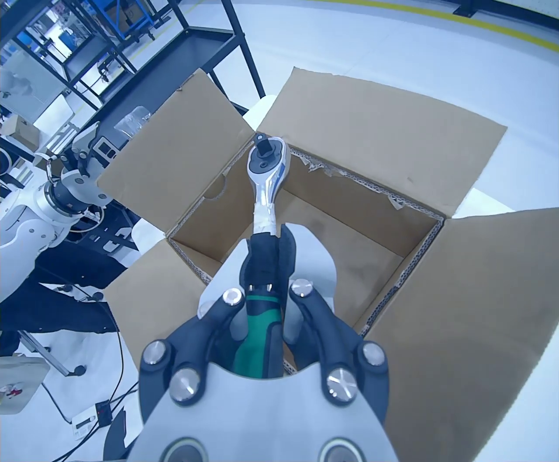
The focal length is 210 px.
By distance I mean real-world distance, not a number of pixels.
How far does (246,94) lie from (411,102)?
1.689m

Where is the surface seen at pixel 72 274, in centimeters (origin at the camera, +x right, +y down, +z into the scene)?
(-70.6, 14.7, 71.6)

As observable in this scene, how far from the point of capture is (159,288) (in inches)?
11.12

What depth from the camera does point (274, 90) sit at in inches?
59.86

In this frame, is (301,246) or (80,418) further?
(80,418)

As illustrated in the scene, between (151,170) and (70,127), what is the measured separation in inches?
61.21

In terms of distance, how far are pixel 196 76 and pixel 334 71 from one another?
5.154 ft

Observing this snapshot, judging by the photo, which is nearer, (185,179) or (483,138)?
(483,138)

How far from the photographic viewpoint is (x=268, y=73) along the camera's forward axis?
162.2cm

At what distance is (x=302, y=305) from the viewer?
0.273 feet

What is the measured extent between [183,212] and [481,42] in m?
2.144

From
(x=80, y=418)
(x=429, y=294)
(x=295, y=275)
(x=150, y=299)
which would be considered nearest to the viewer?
(x=295, y=275)

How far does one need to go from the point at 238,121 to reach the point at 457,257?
1.101 ft

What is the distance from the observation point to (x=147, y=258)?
31.2 cm

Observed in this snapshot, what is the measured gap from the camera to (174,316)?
0.851 feet

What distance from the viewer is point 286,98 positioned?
1.099 feet

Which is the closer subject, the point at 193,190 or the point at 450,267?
the point at 450,267

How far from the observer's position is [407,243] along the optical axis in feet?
0.990

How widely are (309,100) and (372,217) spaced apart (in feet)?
0.665

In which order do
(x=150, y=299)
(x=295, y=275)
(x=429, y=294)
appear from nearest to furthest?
(x=295, y=275) < (x=429, y=294) < (x=150, y=299)

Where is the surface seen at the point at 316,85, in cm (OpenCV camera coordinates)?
(6.6, -22.3, 31.1)

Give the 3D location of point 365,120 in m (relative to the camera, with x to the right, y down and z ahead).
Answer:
(0.121, -0.145, 0.265)

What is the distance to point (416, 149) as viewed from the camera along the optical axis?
0.762 feet
